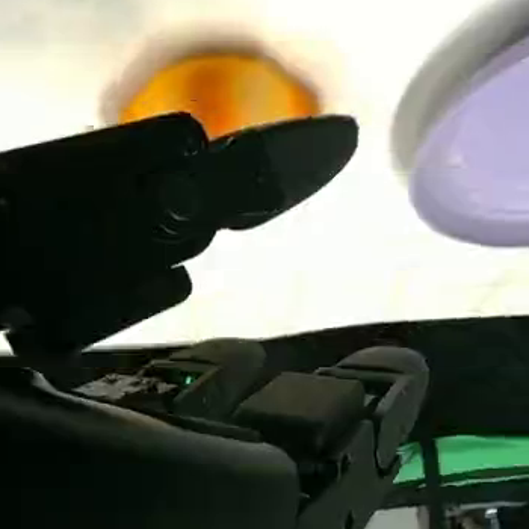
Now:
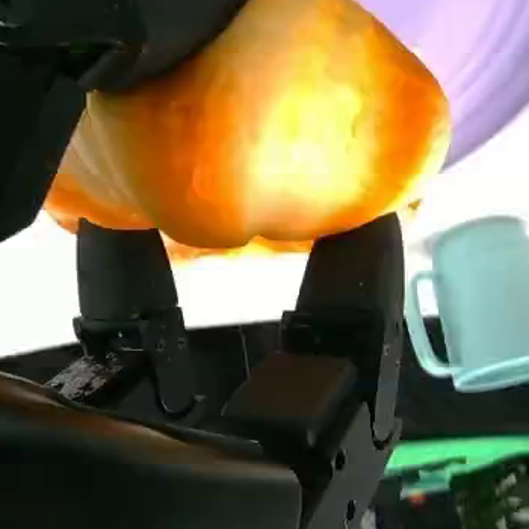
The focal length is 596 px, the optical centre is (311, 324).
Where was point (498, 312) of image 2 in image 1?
out of view
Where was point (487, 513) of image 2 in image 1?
out of view
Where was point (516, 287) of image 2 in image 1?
out of view
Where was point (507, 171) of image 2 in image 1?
out of view
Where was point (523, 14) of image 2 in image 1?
out of view
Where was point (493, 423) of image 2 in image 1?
out of view
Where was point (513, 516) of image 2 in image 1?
out of view
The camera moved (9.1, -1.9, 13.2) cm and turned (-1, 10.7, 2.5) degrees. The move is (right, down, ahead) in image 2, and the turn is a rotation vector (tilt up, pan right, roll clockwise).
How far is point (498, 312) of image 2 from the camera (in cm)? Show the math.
Same point in image 1: out of view, so can't triangulate
Depth ~ 35.6 cm
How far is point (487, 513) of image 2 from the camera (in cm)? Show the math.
Same point in image 1: out of view, so can't triangulate
Depth ~ 407.1 cm
